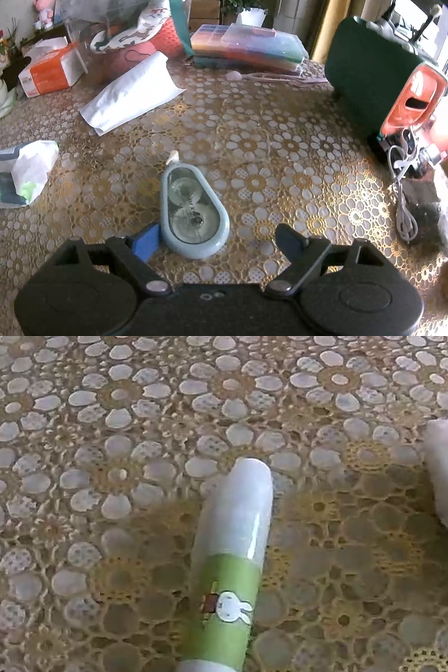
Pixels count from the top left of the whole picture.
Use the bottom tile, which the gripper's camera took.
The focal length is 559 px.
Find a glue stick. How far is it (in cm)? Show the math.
Position in the image: (220, 626)
Edge pixels: (183, 648), (244, 660)
Apparent size = √((244 - 183)² + (660 - 648)²) = 62 px
Real size ≈ 1.8 cm
Distance = focal length · real size / apparent size = 559 · 1.8 / 62 = 16.2 cm
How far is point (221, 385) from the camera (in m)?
0.234
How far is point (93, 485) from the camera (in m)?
0.209
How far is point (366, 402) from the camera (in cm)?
22.8
